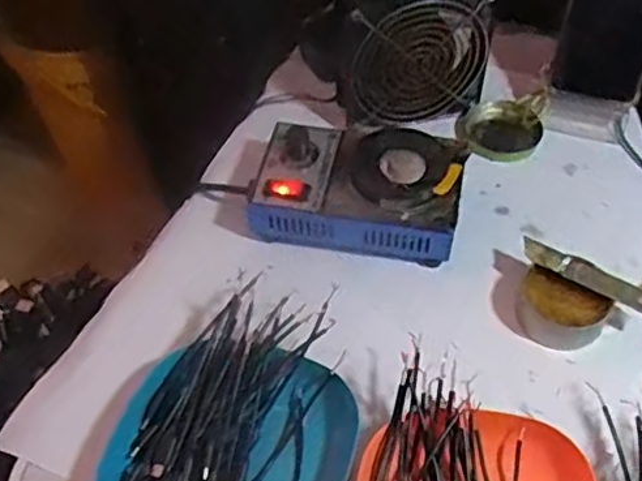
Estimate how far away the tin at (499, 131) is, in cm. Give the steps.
Endpoints: (455, 131), (544, 131)
Actual size ≈ 7.5 cm
Size in pixels = 544 − 455 = 89 px
Focal length ≈ 730 px
Depth = focal length × actual size / size in pixels = 730 × 7.5 / 89 = 61.5 cm
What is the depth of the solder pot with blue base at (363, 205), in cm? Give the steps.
Endpoints: (254, 178), (459, 209)
Actual size ≈ 15.4 cm
Size in pixels = √((459 − 254)² + (209 − 178)²) = 207 px
Depth = focal length × actual size / size in pixels = 730 × 15.4 / 207 = 54.3 cm
